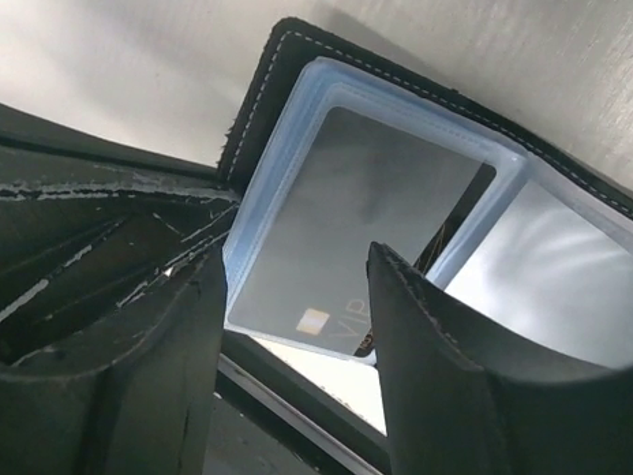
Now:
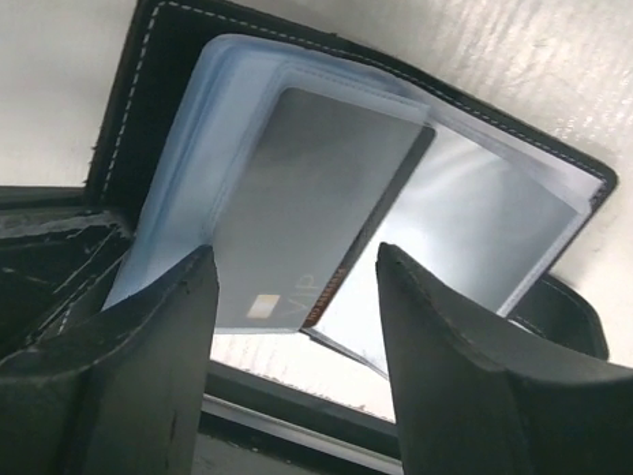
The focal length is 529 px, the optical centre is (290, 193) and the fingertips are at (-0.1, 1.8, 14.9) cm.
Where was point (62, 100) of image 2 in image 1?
[214, 99]
